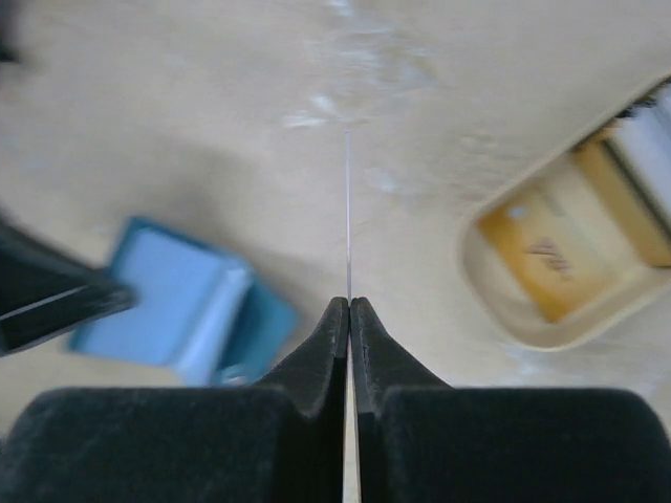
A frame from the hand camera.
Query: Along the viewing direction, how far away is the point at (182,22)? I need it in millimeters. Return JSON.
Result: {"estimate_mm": 360}
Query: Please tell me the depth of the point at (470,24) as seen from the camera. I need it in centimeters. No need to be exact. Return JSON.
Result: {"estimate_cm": 31}
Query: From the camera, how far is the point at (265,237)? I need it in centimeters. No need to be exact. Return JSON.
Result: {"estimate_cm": 35}
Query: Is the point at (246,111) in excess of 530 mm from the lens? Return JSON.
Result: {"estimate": false}
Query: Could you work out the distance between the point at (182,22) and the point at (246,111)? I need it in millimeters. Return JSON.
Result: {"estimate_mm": 89}
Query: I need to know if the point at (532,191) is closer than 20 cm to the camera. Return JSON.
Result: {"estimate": false}
